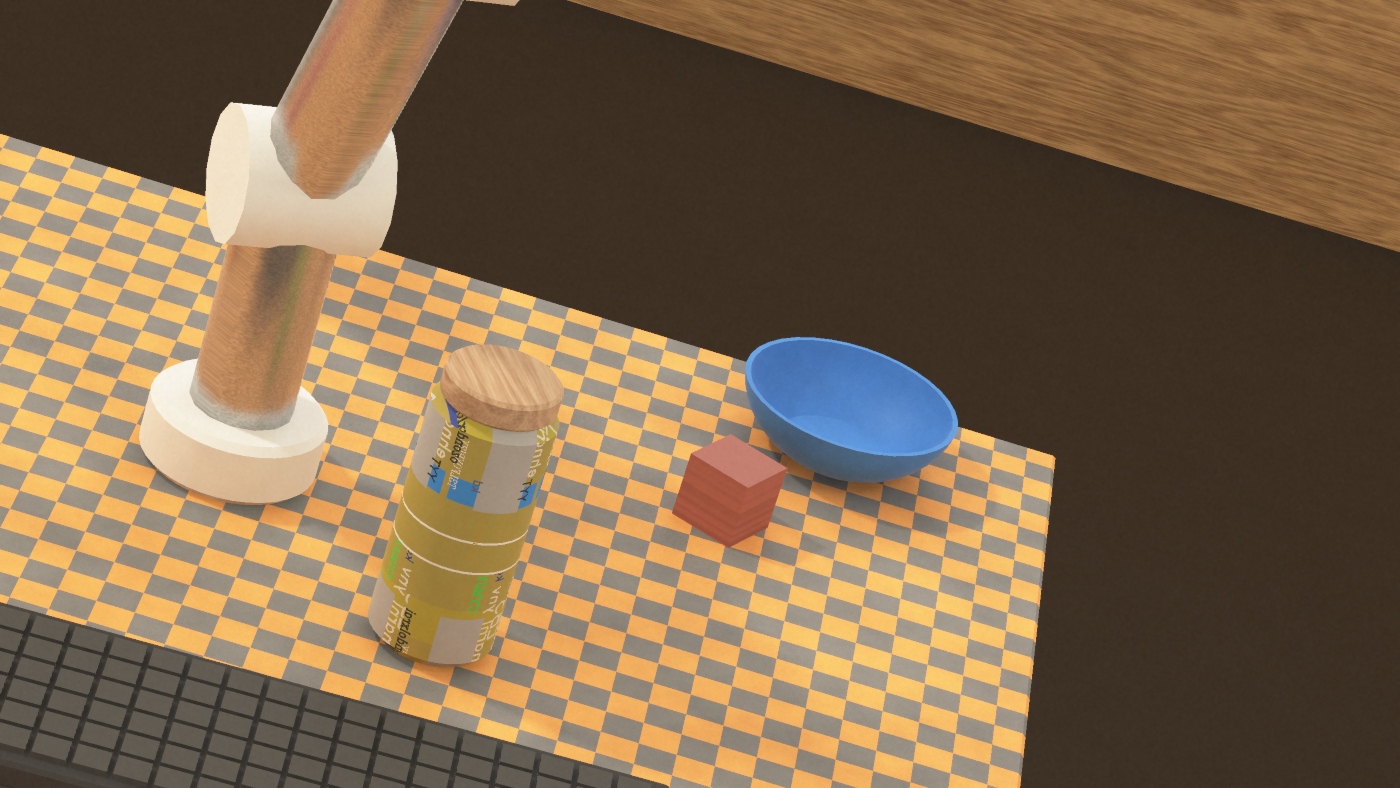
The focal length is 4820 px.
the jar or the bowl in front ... jar
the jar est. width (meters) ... 0.06
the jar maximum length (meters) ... 0.16
